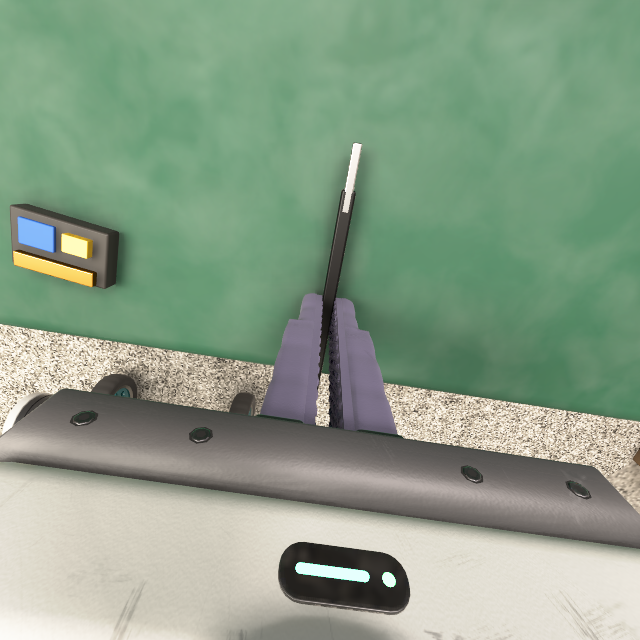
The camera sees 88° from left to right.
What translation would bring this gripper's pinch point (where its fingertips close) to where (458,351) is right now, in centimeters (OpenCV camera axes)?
(9.1, 2.5, 1.8)

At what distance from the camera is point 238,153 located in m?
0.182

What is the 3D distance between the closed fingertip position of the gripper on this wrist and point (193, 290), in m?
0.087

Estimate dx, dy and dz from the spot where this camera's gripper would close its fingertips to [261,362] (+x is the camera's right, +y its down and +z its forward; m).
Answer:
(-0.046, 0.034, 0.029)

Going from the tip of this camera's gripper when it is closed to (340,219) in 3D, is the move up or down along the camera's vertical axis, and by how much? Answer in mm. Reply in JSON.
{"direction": "up", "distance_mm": 51}

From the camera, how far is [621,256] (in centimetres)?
19.9

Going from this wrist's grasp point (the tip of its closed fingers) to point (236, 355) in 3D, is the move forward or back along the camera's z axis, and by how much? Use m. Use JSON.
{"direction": "forward", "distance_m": 0.025}

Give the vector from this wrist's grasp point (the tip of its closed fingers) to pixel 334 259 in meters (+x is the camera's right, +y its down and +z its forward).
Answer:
(0.005, -0.031, -0.018)

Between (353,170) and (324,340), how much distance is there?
0.326ft

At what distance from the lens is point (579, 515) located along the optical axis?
0.218ft

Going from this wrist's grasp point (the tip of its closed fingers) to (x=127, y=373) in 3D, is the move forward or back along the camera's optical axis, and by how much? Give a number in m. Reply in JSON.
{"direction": "forward", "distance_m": 0.880}

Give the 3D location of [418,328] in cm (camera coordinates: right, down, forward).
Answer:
(6.5, 0.6, 22.0)

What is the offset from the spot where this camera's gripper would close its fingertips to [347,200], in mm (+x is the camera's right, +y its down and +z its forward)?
(11, -60, -31)

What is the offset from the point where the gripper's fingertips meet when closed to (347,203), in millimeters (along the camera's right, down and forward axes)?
(11, -59, -30)

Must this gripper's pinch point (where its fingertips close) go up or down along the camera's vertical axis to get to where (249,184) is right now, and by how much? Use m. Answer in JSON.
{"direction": "up", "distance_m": 0.073}

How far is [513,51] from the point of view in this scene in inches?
6.39

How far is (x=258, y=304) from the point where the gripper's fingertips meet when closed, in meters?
0.045

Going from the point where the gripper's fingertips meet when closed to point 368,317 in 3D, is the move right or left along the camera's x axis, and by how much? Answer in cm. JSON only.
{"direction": "right", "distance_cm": 2.8}
